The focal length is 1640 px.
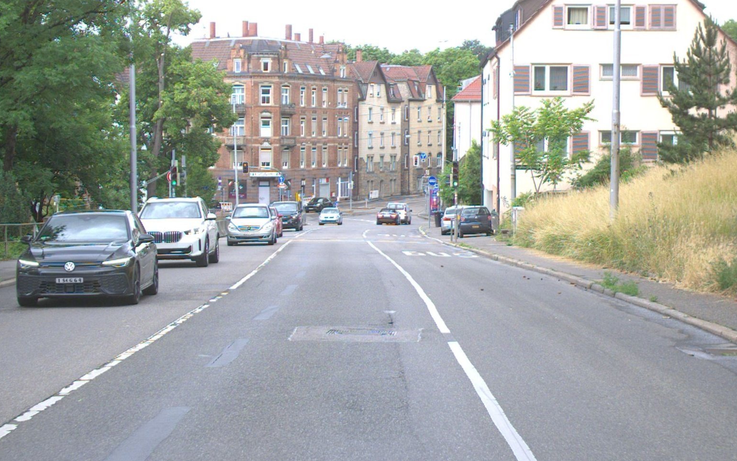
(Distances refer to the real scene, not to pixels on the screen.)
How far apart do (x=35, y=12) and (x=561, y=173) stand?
23920 millimetres

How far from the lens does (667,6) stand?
238 feet

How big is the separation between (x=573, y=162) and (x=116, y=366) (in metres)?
51.6

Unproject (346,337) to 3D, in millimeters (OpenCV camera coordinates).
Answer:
(-245, 1175, 18102)

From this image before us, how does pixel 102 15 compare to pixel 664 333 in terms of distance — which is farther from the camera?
pixel 102 15

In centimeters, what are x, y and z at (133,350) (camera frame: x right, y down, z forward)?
(-241, 122, 1684)

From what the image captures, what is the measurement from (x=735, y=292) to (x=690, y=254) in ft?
18.4

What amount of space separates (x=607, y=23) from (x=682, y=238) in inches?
1639

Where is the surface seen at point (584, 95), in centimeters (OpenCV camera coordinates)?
(960, -595, 7286)

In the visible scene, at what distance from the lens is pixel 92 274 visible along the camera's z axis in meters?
24.6

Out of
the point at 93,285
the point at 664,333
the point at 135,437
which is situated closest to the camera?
the point at 135,437

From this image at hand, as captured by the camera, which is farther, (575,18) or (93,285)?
(575,18)

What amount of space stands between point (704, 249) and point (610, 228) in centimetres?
639

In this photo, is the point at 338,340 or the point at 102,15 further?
the point at 102,15

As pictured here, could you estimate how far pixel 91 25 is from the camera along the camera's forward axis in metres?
55.9

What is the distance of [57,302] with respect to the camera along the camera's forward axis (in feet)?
82.3

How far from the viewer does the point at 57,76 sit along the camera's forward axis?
163 feet

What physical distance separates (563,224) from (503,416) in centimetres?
3586

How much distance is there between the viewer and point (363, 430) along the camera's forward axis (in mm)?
10936

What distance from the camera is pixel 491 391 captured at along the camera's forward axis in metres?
13.1

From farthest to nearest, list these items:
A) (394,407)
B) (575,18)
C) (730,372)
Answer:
(575,18) > (730,372) > (394,407)

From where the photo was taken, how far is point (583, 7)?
239 ft

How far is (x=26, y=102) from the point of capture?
51228 mm
